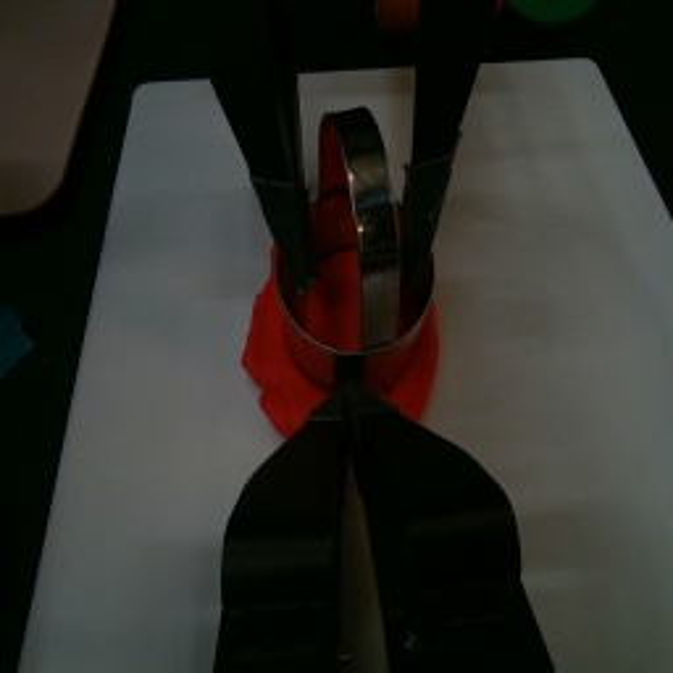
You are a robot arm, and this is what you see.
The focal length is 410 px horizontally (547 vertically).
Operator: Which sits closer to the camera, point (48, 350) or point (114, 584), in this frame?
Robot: point (114, 584)
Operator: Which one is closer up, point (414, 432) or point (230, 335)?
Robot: point (414, 432)
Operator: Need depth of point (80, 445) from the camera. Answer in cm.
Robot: 15.2 centimeters
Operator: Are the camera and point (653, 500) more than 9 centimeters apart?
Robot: yes
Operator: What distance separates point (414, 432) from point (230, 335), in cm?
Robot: 9.5 centimeters
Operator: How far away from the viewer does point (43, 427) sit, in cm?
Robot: 15.6 centimeters
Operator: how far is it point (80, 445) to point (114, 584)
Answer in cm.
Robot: 4.2 centimeters
